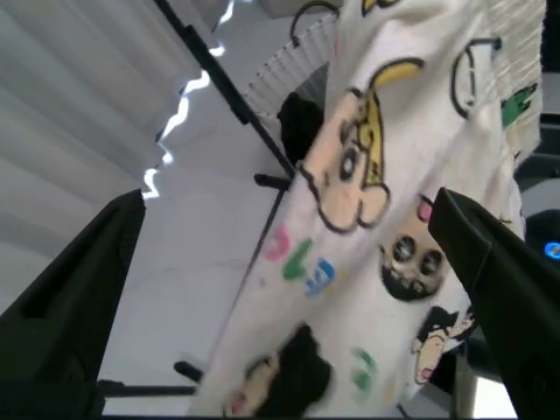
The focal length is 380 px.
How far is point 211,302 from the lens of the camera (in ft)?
4.33

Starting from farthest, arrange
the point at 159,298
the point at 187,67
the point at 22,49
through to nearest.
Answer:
the point at 187,67 > the point at 159,298 > the point at 22,49

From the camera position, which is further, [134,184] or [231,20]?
[231,20]

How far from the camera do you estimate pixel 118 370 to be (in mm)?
1318

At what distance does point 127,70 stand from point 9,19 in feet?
1.42

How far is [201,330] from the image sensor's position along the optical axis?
128.6cm

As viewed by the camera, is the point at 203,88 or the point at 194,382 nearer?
the point at 194,382

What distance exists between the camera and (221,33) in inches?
71.78

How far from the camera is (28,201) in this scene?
1.18 m

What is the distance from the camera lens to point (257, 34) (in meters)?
1.84

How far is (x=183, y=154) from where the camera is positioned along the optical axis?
1659 mm

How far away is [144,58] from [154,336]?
41.89 inches

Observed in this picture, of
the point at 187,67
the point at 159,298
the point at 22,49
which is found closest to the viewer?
the point at 22,49

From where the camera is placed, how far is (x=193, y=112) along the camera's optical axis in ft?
5.71

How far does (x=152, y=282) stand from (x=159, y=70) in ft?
2.84

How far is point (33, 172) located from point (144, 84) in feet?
1.84

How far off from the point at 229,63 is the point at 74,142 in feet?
2.83

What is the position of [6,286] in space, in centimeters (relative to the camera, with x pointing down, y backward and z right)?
(24.7, -116.4, -88.5)

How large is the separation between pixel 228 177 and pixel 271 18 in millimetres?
896

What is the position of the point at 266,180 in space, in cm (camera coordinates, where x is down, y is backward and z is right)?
(-11.0, -142.4, -5.4)

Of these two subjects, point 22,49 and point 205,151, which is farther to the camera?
point 205,151

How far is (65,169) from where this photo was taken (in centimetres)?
126.9

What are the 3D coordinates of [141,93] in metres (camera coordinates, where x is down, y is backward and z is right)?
(-0.466, -1.492, -0.557)
